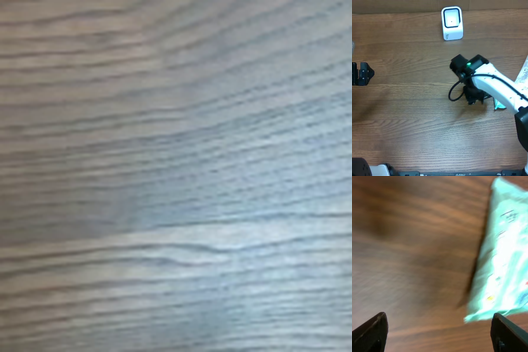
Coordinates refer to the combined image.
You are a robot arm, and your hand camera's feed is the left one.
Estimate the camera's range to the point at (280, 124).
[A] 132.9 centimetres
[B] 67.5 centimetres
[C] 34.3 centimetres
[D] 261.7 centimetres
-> [C] 34.3 centimetres
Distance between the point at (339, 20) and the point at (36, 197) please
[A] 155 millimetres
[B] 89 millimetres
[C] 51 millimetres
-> [A] 155 millimetres
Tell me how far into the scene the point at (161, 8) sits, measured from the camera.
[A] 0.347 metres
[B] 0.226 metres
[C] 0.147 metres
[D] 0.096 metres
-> [A] 0.347 metres
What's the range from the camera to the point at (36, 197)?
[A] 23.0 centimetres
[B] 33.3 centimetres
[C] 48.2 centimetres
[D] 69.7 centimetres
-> [B] 33.3 centimetres
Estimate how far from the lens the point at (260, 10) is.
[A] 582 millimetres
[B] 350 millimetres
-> [B] 350 millimetres
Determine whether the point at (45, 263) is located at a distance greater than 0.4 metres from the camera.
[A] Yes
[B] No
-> [B] No
